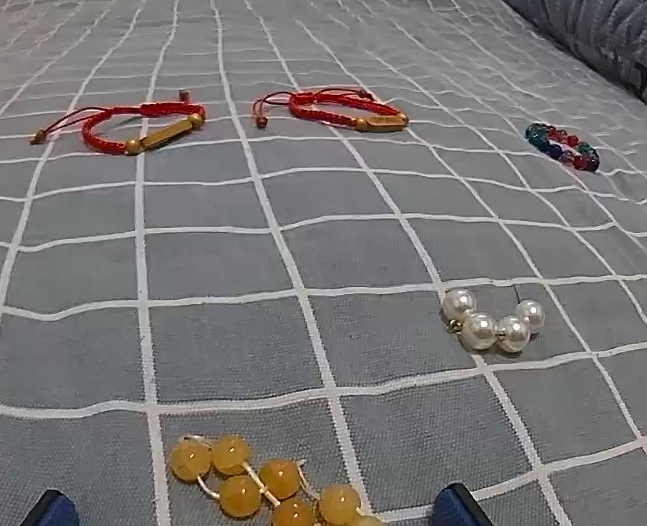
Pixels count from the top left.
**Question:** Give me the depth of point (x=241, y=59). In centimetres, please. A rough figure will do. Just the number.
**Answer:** 40

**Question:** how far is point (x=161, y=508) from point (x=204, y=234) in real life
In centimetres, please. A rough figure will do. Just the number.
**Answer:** 10

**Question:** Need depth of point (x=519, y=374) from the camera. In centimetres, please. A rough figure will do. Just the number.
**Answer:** 15

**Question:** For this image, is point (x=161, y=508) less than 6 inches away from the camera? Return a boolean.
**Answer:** true

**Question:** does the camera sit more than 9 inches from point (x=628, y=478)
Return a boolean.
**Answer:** false

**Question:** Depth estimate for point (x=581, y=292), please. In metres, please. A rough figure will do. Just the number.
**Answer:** 0.19

